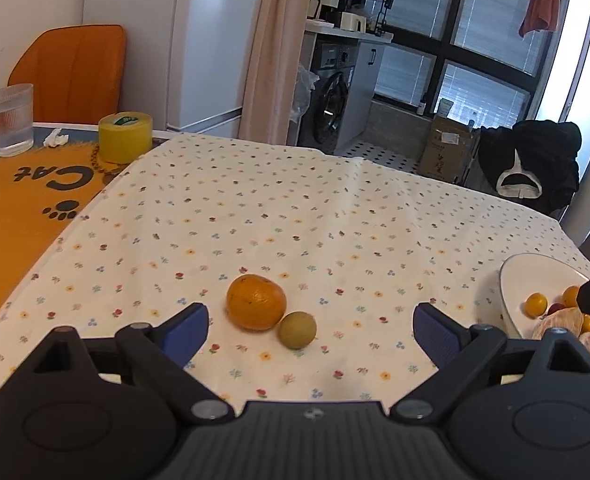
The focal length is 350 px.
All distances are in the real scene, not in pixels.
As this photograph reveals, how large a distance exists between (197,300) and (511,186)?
120.4cm

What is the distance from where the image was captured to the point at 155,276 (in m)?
0.264

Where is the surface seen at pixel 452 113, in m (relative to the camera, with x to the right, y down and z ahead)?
(1.270, -1.013, 2.480)

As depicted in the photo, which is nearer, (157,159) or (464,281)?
(464,281)

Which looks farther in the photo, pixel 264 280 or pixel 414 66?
pixel 414 66

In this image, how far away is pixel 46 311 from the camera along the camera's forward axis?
218 millimetres

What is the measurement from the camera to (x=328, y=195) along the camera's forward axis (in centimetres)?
43.1

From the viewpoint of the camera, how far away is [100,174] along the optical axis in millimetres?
398

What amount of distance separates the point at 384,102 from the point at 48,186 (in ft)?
9.046

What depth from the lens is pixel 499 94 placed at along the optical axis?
2237 millimetres

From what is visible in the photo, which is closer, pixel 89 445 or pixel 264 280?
pixel 89 445

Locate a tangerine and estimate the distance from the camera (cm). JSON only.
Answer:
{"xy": [256, 303], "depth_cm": 23.7}

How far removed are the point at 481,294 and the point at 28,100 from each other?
670mm

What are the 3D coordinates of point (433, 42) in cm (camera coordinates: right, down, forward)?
(107.6, -154.7, 227.4)

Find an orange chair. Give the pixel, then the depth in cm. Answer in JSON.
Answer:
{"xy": [70, 75], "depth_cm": 82.7}

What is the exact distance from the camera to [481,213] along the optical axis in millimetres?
486

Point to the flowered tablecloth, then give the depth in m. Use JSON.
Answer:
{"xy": [293, 216], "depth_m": 0.388}

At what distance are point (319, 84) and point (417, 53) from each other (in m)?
1.356

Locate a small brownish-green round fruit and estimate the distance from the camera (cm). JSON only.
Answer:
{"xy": [297, 330], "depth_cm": 24.1}

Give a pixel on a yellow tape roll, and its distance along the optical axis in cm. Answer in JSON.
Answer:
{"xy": [125, 136], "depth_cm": 41.2}

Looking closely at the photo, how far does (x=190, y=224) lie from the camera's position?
13.54 inches

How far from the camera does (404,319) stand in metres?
0.288
